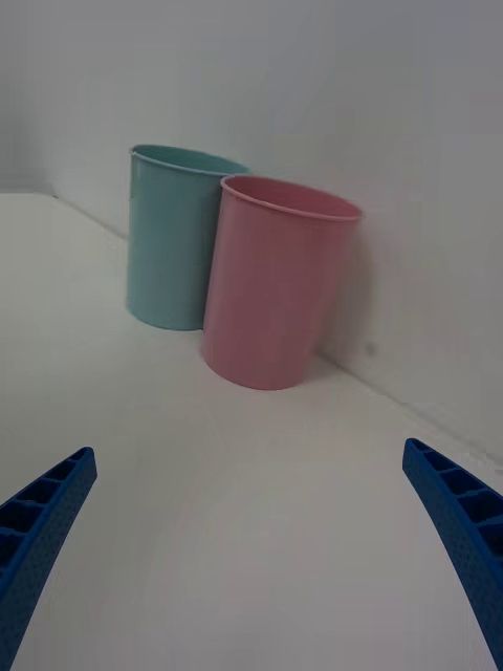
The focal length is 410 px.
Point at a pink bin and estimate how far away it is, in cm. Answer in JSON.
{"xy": [275, 283], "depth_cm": 44.0}
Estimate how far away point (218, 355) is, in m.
0.512
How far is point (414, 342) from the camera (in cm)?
51.3
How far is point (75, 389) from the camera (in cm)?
44.5
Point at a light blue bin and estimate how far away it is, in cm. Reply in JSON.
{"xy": [169, 236], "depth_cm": 51.7}
